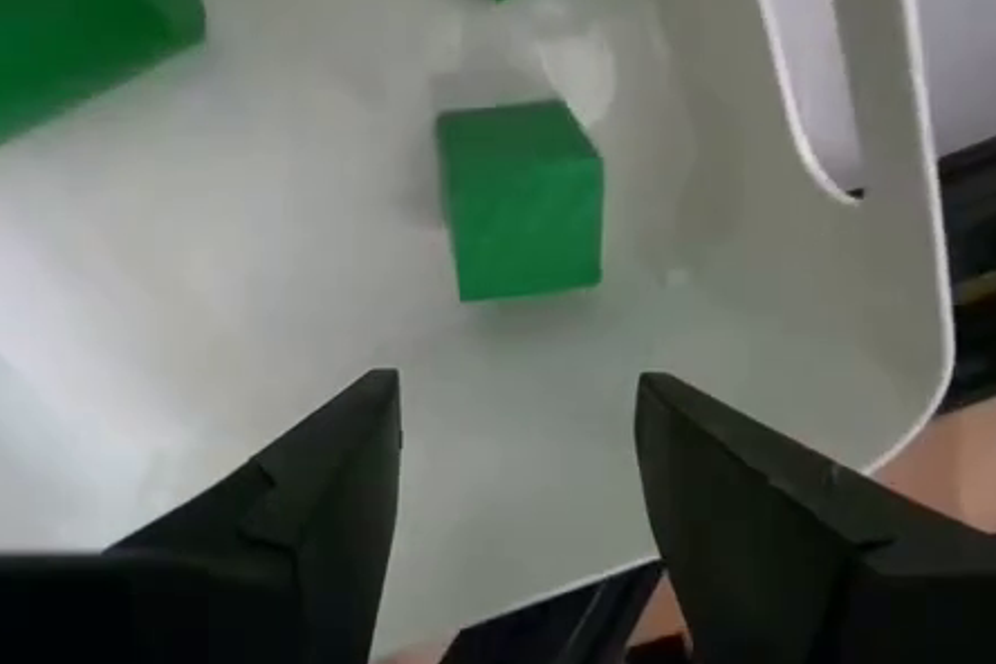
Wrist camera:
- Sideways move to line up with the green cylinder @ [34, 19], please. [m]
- 0.08 m left
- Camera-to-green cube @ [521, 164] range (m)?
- Approximately 0.14 m
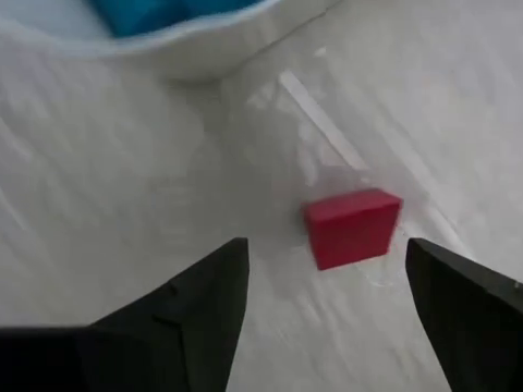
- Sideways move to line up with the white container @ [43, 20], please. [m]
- 0.10 m left
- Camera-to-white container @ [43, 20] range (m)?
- Approximately 0.13 m
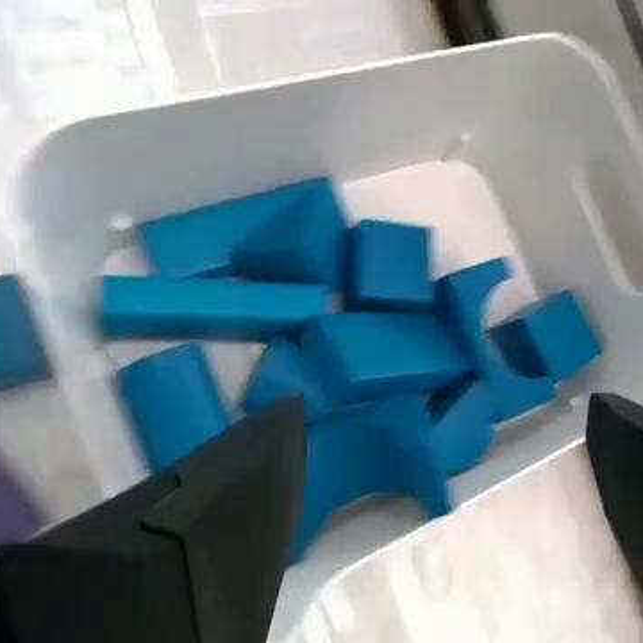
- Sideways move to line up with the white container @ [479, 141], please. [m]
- 0.03 m right
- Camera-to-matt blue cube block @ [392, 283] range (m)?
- Approximately 0.22 m
